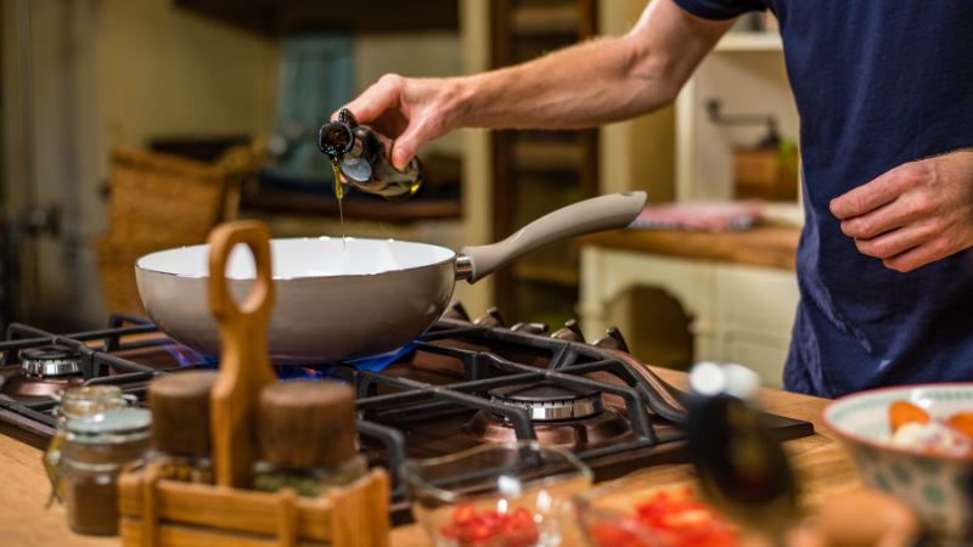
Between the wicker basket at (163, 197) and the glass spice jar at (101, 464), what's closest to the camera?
the glass spice jar

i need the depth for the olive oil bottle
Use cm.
approx. 148 cm

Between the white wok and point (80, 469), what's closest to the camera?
point (80, 469)

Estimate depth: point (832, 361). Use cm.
approx. 160 cm

